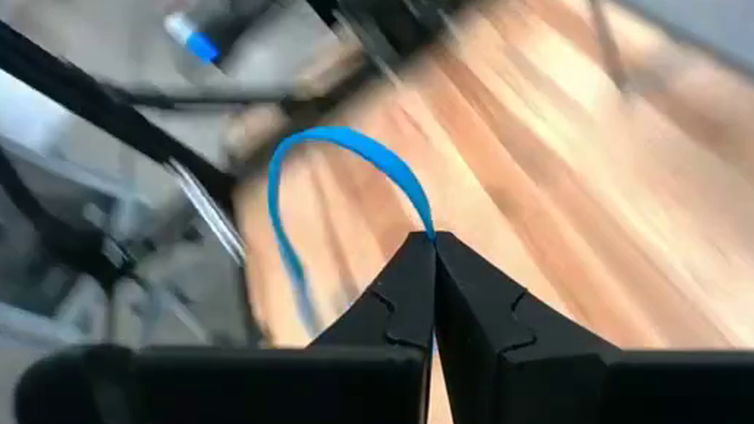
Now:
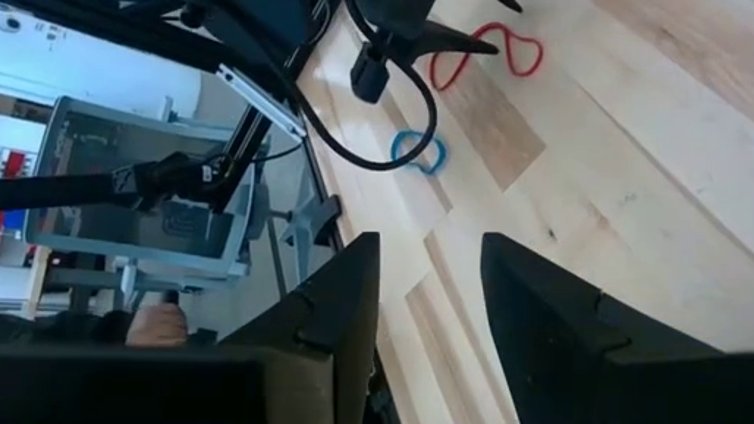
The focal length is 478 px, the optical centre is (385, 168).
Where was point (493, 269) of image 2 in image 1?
on the gripper
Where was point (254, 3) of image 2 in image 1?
moved
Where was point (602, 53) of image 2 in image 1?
hidden
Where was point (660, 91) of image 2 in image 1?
hidden
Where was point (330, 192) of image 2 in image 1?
[260, 322]
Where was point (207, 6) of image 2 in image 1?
moved
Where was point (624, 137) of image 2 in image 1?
hidden
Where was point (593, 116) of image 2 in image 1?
hidden
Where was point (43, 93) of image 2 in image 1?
out of view
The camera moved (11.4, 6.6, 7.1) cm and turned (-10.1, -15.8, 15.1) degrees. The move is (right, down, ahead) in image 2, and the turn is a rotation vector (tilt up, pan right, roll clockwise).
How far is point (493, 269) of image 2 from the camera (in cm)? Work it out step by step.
Same point in image 1: it moves with the camera, so can't triangulate
Depth ~ 9.4 cm
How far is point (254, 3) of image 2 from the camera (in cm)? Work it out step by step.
Same point in image 1: it moved, so can't triangulate
Depth ~ 25.8 cm
